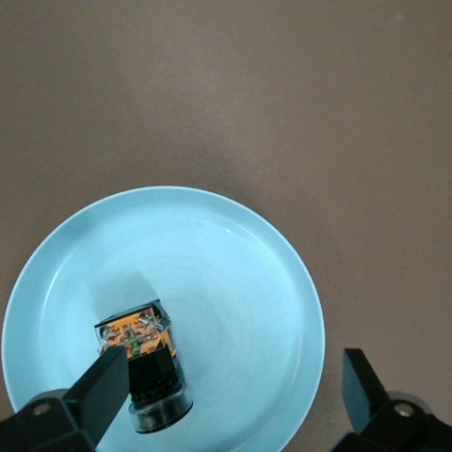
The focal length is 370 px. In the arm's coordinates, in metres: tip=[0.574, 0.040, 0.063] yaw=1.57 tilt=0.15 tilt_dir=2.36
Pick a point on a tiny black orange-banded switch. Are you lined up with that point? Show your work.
Tiny black orange-banded switch: at (140, 329)
Going straight down, the gripper lands at: (230, 330)
Offset right in the image ~ -0.050 m
Offset up in the image ~ 0.009 m
Image right, in the arm's axes = (cos(yaw), sin(yaw)) = (cos(1.57), sin(1.57)) = (0.001, 1.000)
Image up, in the arm's axes = (-sin(yaw), cos(yaw)) = (-1.000, 0.001)
Move = offset right * image right + offset up * image up = -0.050 * (0.001, 1.000) + 0.009 * (-1.000, 0.001) = (-0.009, -0.050) m
New position = tip + move = (0.574, 0.040) + (-0.009, -0.050) = (0.565, -0.010) m
Distance to move = sqrt((-0.009)**2 + (-0.050)**2) = 0.051 m
Lined up (within 0.02 m)? 0.051 >= 0.02, so no
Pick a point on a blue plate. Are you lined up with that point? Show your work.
Blue plate: at (233, 284)
Going straight down, the gripper lands at: (230, 330)
Offset right in the image ~ 0.002 m
Offset up in the image ~ 0.029 m
Image right, in the arm's axes = (cos(yaw), sin(yaw)) = (cos(1.57), sin(1.57)) = (0.001, 1.000)
Image up, in the arm's axes = (-sin(yaw), cos(yaw)) = (-1.000, 0.001)
Move = offset right * image right + offset up * image up = 0.002 * (0.001, 1.000) + 0.029 * (-1.000, 0.001) = (-0.029, 0.002) m
New position = tip + move = (0.574, 0.040) + (-0.029, 0.002) = (0.545, 0.042) m
Distance to move = sqrt((-0.029)**2 + 0.002**2) = 0.029 m
Lined up (within 0.02 m)? 0.029 >= 0.02, so no
